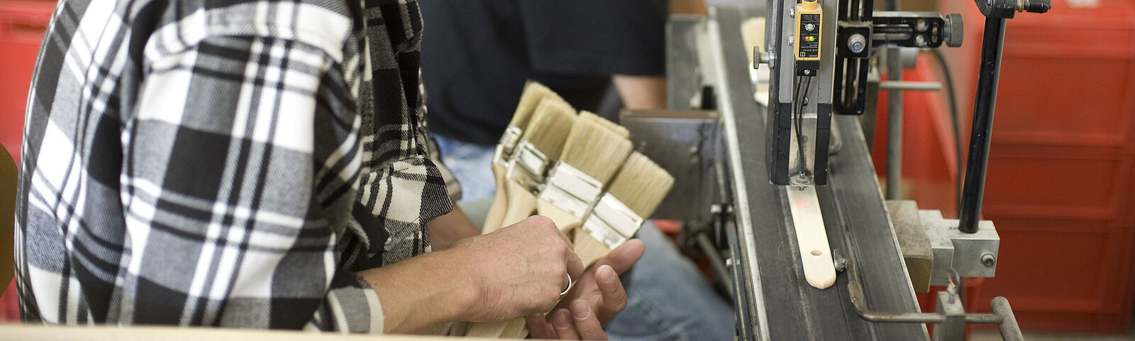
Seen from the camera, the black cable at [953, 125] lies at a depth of 1.55 metres.
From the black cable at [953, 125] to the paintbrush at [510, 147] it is 0.75 metres.
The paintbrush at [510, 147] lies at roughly 1.08 metres from the camera.
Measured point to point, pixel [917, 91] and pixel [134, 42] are 1.40 metres apart.
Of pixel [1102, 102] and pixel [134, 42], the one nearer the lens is pixel [134, 42].
